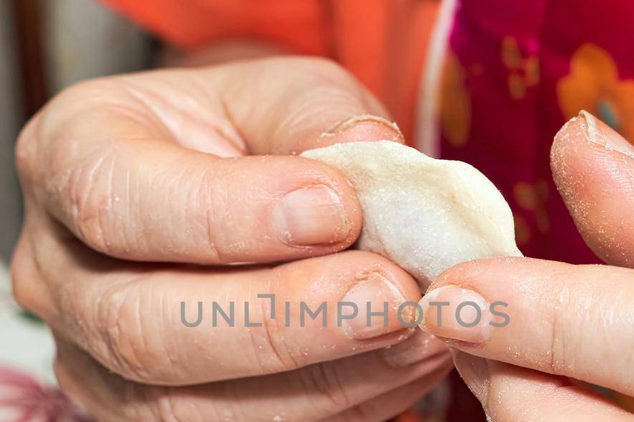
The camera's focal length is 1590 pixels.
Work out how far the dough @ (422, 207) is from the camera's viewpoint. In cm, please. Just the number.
25.7

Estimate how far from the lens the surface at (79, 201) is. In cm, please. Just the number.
27.2

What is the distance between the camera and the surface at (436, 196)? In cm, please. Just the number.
25.4

